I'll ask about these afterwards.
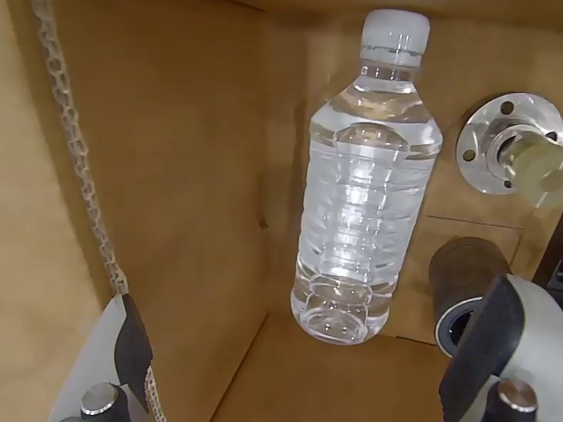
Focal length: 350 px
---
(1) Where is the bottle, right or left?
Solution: right
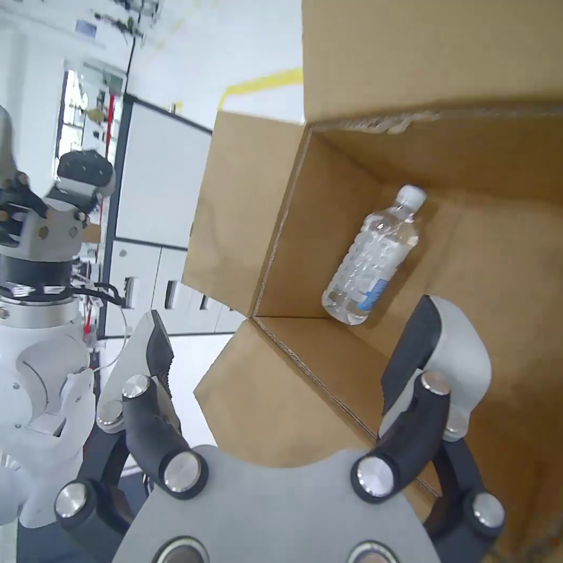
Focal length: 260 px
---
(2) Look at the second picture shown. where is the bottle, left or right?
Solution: right
